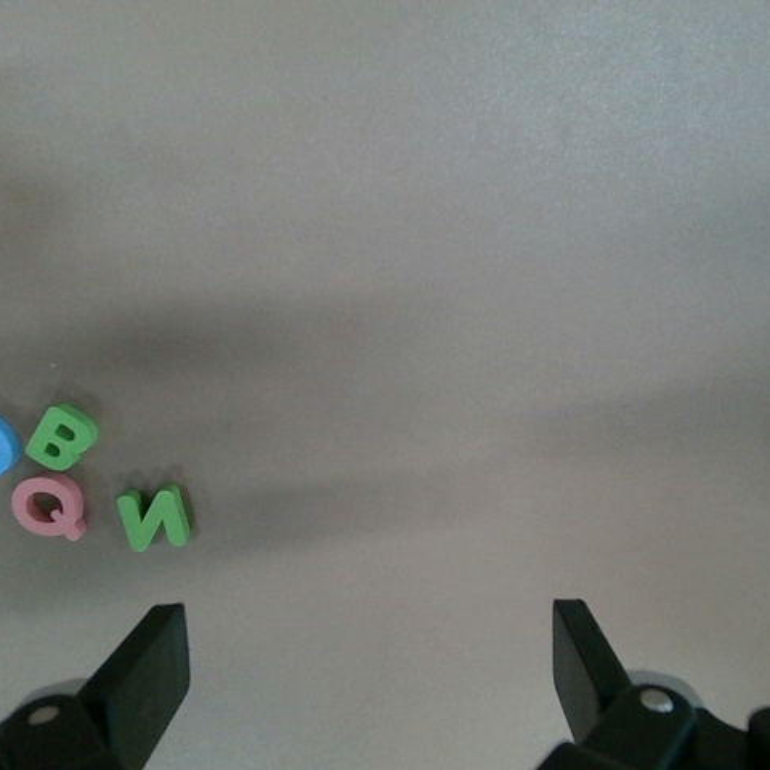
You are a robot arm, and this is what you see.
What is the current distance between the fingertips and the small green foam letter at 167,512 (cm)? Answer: 18.4cm
